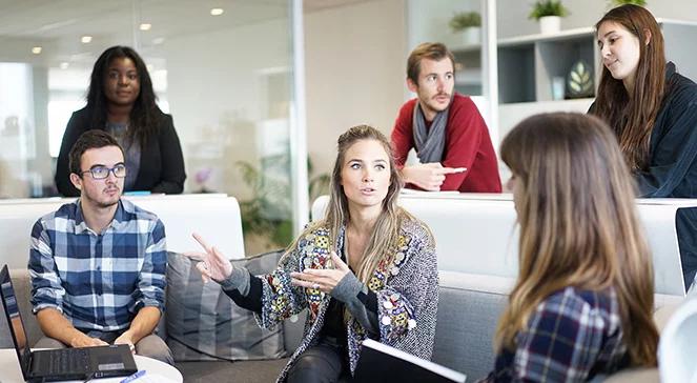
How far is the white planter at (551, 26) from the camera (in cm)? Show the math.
Edges: (538, 23), (561, 23)
True size ≈ 14.6 cm
Size in pixels = 561 − 538 = 23 px
Focal length ≈ 970 px
Distance from the camera = focal length × true size / size in pixels = 970 × 14.6 / 23 = 615.7 cm
